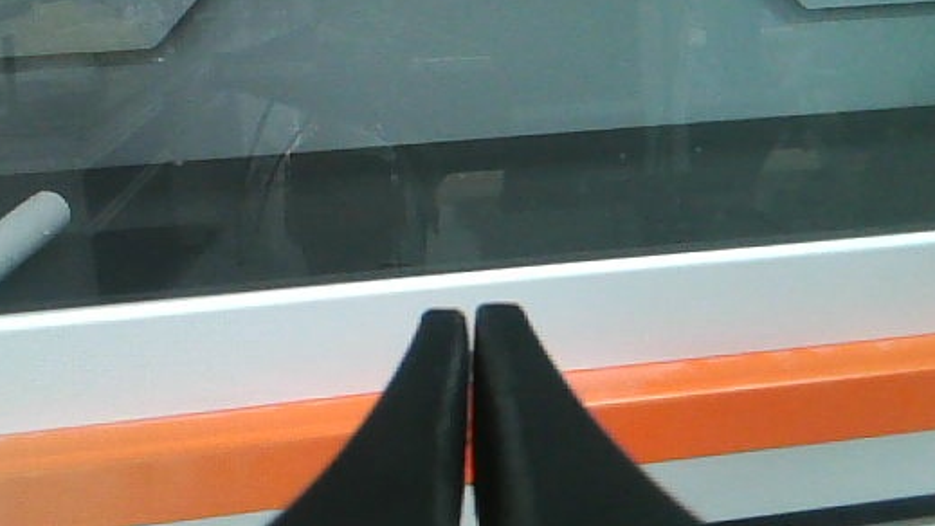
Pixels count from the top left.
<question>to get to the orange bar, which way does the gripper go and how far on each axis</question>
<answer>Right: 4.9 inches; down: 4.1 inches; forward: 5.3 inches</answer>
